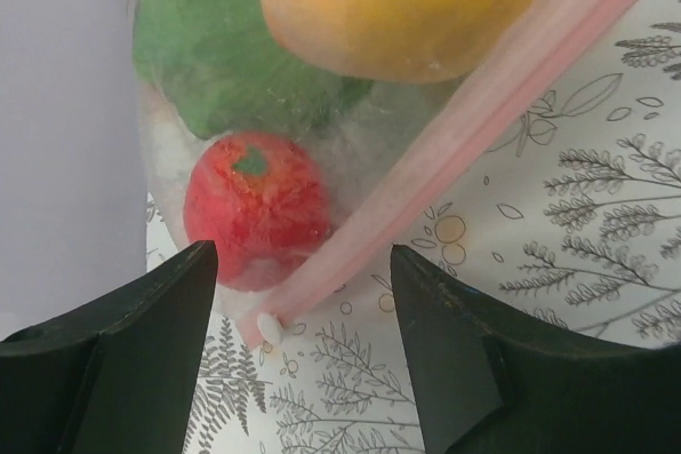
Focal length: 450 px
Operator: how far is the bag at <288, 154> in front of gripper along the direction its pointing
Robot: 4.7 centimetres
